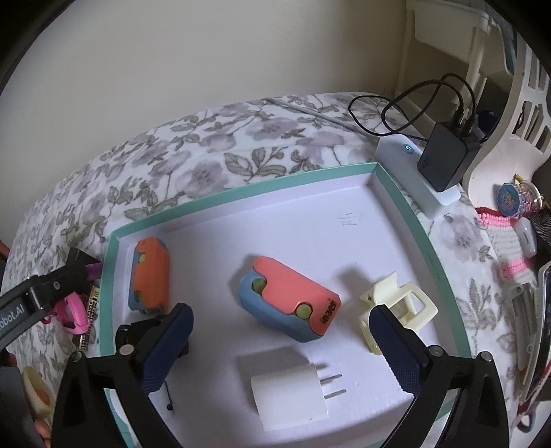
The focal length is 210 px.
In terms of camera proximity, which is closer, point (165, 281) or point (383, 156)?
point (165, 281)

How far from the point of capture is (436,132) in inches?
5.28

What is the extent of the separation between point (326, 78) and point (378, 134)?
0.238 m

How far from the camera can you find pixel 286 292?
142mm

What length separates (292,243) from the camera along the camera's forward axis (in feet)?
0.601

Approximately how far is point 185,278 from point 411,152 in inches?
10.85

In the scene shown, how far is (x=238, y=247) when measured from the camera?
0.607 feet

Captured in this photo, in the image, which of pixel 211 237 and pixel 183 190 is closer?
pixel 211 237

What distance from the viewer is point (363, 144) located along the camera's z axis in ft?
0.805

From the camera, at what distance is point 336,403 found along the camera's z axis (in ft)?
0.387

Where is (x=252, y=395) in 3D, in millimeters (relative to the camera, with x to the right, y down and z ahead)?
(-20, 112, 126)

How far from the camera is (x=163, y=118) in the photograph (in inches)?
13.72

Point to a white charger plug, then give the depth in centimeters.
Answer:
[289, 396], 10.2 centimeters

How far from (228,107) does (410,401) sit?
1.586ft

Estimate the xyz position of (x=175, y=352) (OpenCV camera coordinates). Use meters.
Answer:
(-0.049, 0.051, 0.082)

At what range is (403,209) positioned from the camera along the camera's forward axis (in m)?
0.168

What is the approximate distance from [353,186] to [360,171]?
1.9cm

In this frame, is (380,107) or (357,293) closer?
(357,293)
